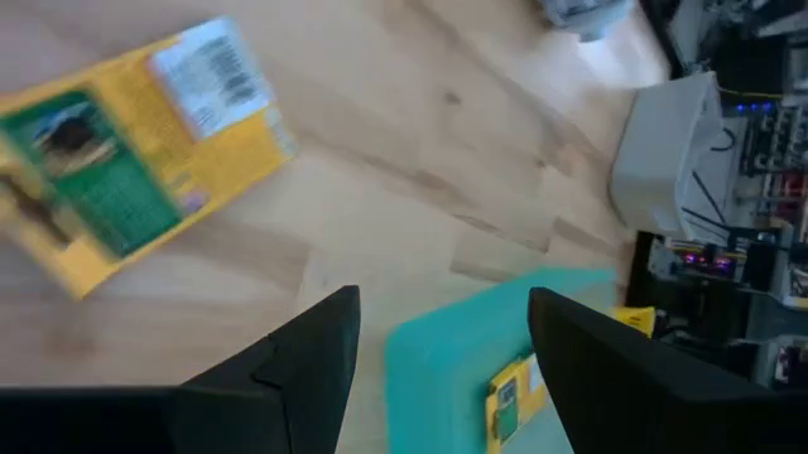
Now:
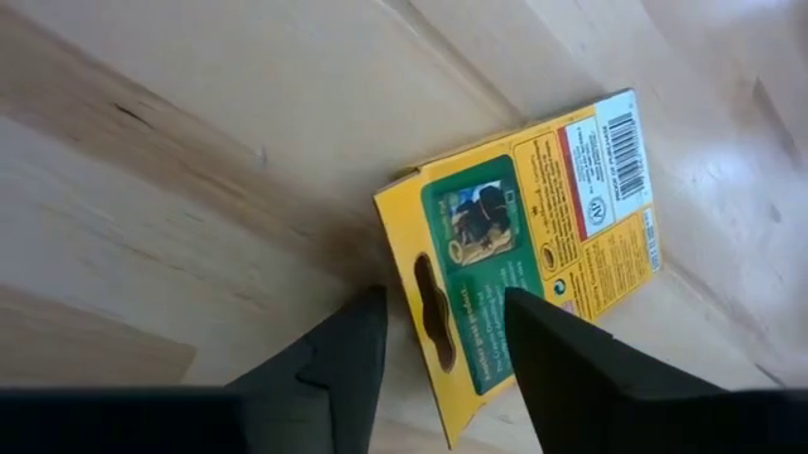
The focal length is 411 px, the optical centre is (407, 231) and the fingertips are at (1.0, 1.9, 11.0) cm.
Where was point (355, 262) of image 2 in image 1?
out of view
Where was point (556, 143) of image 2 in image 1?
[137, 70]
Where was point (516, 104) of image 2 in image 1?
[97, 30]
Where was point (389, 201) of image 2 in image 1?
out of view
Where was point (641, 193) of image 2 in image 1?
[257, 98]
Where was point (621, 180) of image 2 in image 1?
[230, 91]
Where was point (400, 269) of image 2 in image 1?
out of view
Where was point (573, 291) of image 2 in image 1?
[195, 182]
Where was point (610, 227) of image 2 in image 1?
[225, 129]
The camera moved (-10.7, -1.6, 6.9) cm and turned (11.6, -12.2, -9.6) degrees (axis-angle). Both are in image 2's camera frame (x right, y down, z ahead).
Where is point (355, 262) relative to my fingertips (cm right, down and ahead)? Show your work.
Match in image 1: out of view, so can't triangulate
Depth ≈ 10.9 cm
Right of the camera = (x - centre x) × depth / focal length = (355 - 407) × 10.9 / 411 = -1.4 cm
Down from the camera = (y - centre y) × depth / focal length = (262 - 231) × 10.9 / 411 = 0.8 cm
From the fingertips = (right, down, depth) - fingertips = (-1.4, 0.8, 10.9) - (1.0, 1.9, 11.0) = (-2.4, -1.1, -0.1) cm
Would closing now pinch that exact spot? maybe
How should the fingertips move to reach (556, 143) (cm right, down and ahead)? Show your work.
Match in image 1: (137, 70)
Lens distortion: small
Corrected for the turn = (137, 70) rotated by (-11.6, 12.2, 9.6) degrees = (278, 142)
Disparity in x = 278 - 556 = -278 px
Pixels from centre = 278 - 407 = -129 px
Depth = (focal length × move right - pixels from centre × move ahead) / disparity = (411 × (-10.7) - (-129) × 6.9) / (-278) = (-4397.7 - (-890.1)) / (-278) = -3507.6 / (-278) = 12.6 cm
Right of the camera = (x - centre x) × depth / focal length = (556 - 407) × 12.6 / 411 = 4.6 cm
Down from the camera = (y - centre y) × depth / focal length = (143 - 231) × 12.6 / 411 = -2.7 cm
From the fingertips = (right, down, depth) - fingertips = (4.6, -2.7, 12.6) - (1.0, 1.9, 11.0) = (3.6, -4.6, 1.6) cm
Would closing now pinch that exact spot? no
